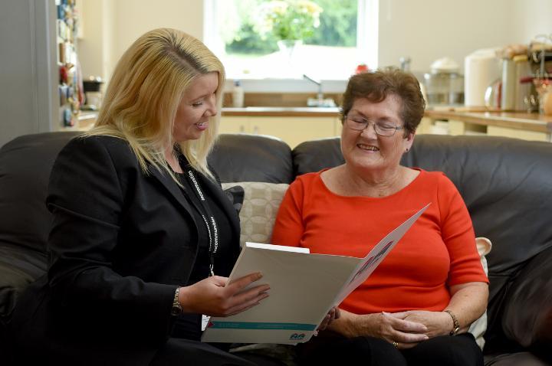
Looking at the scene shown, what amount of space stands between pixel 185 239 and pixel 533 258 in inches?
41.0

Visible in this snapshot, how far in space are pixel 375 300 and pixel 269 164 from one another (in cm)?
62

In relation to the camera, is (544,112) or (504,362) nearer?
(504,362)

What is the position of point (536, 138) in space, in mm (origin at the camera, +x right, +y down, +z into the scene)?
(1113, -188, 3197)

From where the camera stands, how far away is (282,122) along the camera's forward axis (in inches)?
209

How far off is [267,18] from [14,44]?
3.61 m

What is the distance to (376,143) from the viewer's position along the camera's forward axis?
1963 millimetres

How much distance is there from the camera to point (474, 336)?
1926 millimetres

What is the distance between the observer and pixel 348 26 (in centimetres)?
638

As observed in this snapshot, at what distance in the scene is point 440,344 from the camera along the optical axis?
5.41 ft

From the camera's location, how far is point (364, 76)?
1988mm

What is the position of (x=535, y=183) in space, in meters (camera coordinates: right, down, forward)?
(0.75, 0.00, 2.17)

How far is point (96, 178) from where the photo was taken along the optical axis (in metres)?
1.49

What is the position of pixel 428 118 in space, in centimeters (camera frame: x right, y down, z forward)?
(108, -46, 530)

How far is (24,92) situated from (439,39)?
4.05m

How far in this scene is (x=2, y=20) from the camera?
9.16 feet

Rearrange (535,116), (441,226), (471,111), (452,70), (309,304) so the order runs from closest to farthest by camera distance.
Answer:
(309,304) < (441,226) < (535,116) < (471,111) < (452,70)

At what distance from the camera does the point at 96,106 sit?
4.98 metres

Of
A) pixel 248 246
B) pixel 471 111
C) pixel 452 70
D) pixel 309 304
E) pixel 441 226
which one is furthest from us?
pixel 452 70

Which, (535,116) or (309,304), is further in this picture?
(535,116)

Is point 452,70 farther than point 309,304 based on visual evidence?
Yes

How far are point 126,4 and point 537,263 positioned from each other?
4.72m

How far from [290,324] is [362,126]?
0.61 m
